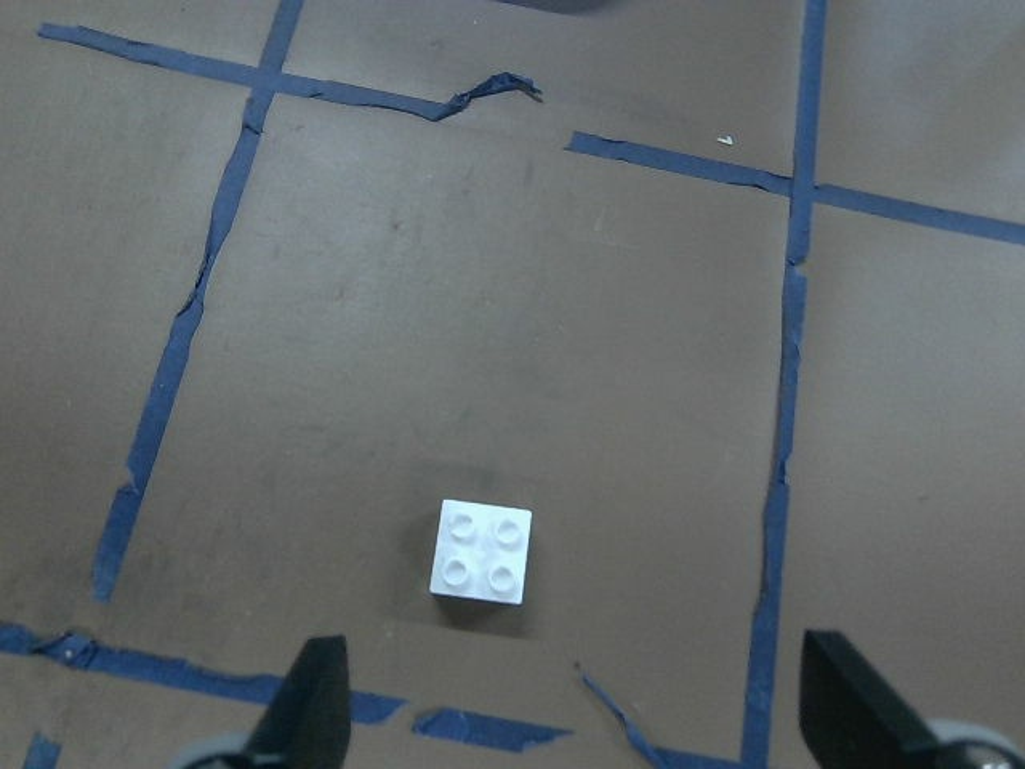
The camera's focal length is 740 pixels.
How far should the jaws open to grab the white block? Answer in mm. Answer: 31 mm
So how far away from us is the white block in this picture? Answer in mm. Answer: 257 mm
